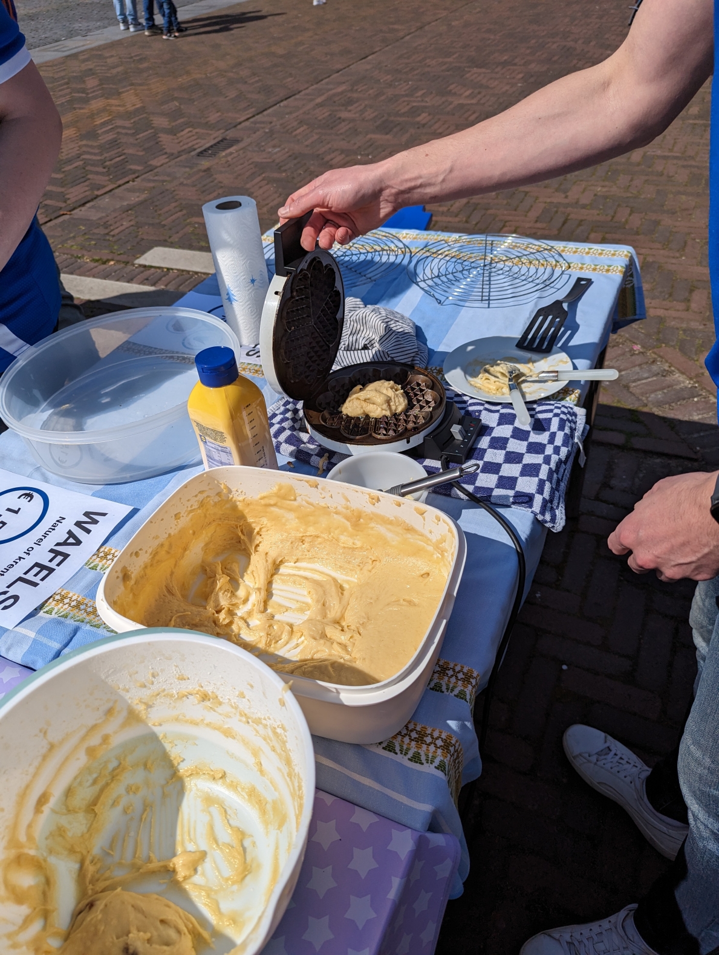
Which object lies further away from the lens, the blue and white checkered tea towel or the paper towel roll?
the paper towel roll
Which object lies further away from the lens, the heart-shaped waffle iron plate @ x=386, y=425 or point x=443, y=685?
the heart-shaped waffle iron plate @ x=386, y=425
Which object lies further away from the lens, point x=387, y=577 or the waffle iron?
the waffle iron
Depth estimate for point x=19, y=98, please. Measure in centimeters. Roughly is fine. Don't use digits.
one hundred twenty-six centimetres
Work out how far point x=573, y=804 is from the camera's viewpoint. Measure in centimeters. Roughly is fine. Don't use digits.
one hundred thirty-two centimetres
